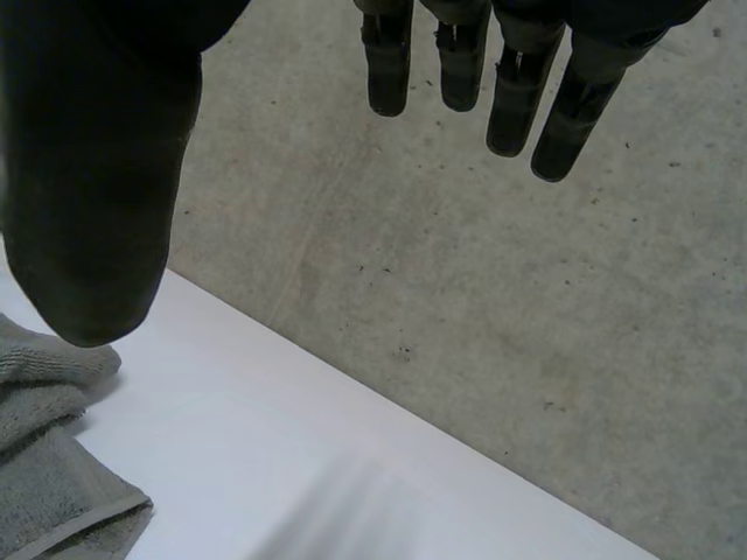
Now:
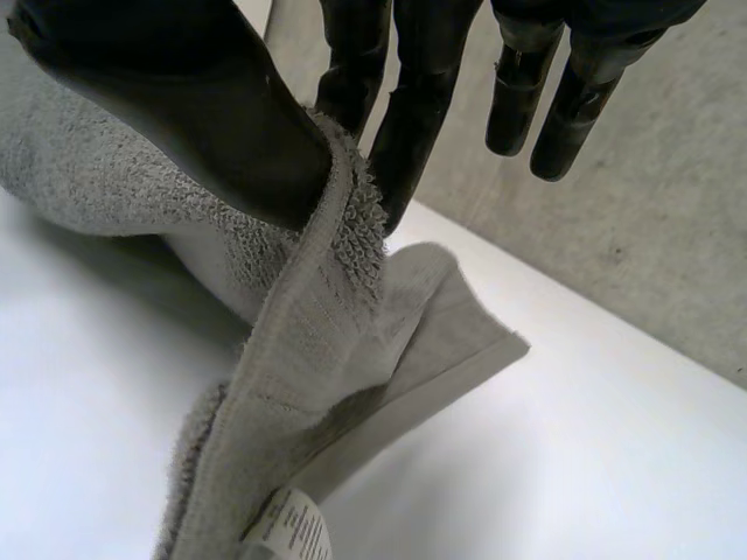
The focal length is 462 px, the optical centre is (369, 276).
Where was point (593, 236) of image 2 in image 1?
[385, 336]
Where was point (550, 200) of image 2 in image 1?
[346, 301]
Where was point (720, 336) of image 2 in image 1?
[491, 425]
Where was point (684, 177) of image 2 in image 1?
[454, 286]
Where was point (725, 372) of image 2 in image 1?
[496, 457]
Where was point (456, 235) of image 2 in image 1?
[257, 336]
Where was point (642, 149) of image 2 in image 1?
[420, 259]
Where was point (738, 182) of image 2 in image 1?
[493, 292]
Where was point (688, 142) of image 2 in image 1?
[455, 256]
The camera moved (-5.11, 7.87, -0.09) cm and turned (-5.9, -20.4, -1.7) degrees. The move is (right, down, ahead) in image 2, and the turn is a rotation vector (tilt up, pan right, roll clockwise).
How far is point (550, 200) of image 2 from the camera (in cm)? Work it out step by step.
Same point in image 1: (346, 301)
Lens distortion: small
Without the rotation = (346, 301) rotated by (5.9, 20.4, 1.7) degrees = (515, 255)
Parallax in y = 255 − 200 = 55 px
Pixels from centre = 255 − 276 = -21 px
Depth = (focal length × move down − pixels from centre × move ahead) / parallax = (462 × 7.87 − (-21) × (-0.09)) / 55 = (3635.94 − 1.89) / 55 = 3634.05 / 55 = 66.1 cm
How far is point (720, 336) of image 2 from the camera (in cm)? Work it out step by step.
Same point in image 1: (491, 425)
Lens distortion: small
Without the rotation = (491, 425) rotated by (5.9, 20.4, 1.7) degrees = (682, 402)
Parallax in y = 402 − 336 = 66 px
Pixels from centre = 402 − 276 = 126 px
Depth = (focal length × move down − pixels from centre × move ahead) / parallax = (462 × 7.87 − 126 × (-0.09)) / 66 = (3635.94 − (-11.34)) / 66 = 3647.28 / 66 = 55.3 cm
